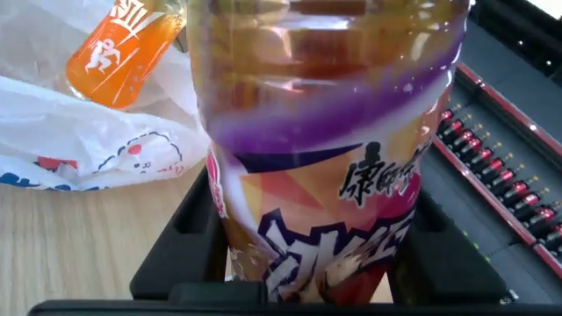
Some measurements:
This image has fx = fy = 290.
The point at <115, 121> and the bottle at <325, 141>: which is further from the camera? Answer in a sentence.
Measured from the camera, the farther of the point at <115, 121> and the bottle at <325, 141> is the point at <115, 121>.
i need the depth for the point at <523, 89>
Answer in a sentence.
The point at <523, 89> lies at roughly 193.6 centimetres from the camera.
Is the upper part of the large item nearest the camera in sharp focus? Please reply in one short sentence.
No, the upper part of that item appears blurred.
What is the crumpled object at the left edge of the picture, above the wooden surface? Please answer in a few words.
A white plastic bag
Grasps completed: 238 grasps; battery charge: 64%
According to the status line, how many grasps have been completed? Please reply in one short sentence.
A total of 238 grasps have been completed.
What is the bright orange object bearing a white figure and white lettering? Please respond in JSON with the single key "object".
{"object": "drink can"}
